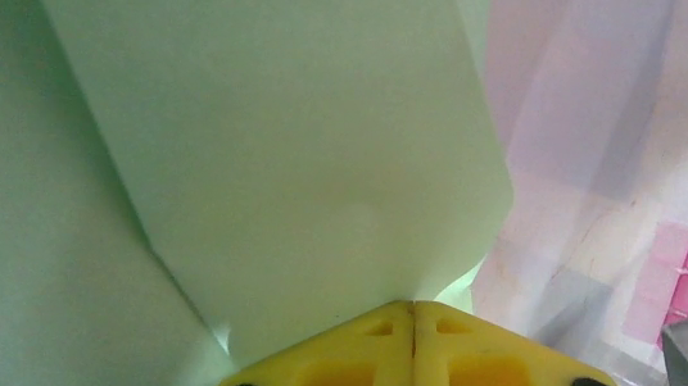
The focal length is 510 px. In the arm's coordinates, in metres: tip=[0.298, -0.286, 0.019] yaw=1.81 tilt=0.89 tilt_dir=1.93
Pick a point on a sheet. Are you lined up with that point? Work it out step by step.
Sheet: at (265, 90)
Spot straight below the gripper: (400, 320)
Error right in the picture ≈ -0.024 m
Error up in the picture ≈ 0.050 m
Picture right, in the arm's axes = (cos(yaw), sin(yaw)) = (cos(1.81), sin(1.81)) = (-0.237, 0.972)
Picture up, in the arm's axes = (-sin(yaw), cos(yaw)) = (-0.972, -0.237)
Move = error right · picture right + error up · picture up = -0.024 · (-0.237, 0.972) + 0.050 · (-0.972, -0.237) = (-0.043, -0.035) m
Goal = tip + move = (0.298, -0.286) + (-0.043, -0.035) = (0.255, -0.321) m
Distance to move = √((-0.043)² + (-0.035)²) = 0.055 m
Lined up (within 0.02 m)? 0.055 ≥ 0.02, so no
